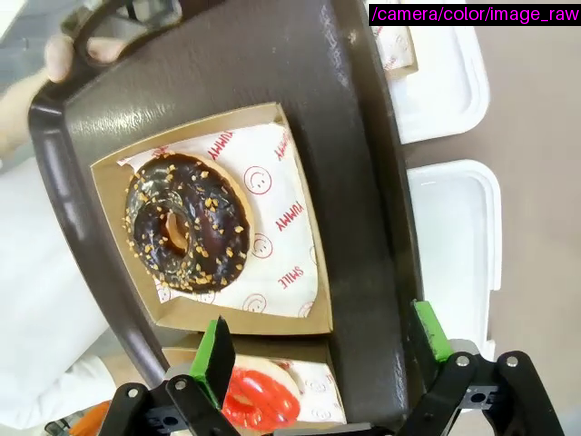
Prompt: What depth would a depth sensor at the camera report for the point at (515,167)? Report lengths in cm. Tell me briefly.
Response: Roughly 33.2 cm.

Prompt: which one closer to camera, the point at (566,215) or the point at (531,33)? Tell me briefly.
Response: The point at (531,33), I think.

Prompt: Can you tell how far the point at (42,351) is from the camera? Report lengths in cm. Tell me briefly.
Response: It's about 36.8 cm away.

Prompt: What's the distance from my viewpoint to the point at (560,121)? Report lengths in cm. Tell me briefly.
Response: Close to 28.9 cm.

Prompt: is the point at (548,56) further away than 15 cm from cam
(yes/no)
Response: Yes.

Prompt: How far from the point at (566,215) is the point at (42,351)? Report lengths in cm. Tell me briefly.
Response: approx 76.9 cm

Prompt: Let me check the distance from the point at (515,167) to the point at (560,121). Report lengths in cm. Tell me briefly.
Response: Roughly 8.9 cm in a straight line.

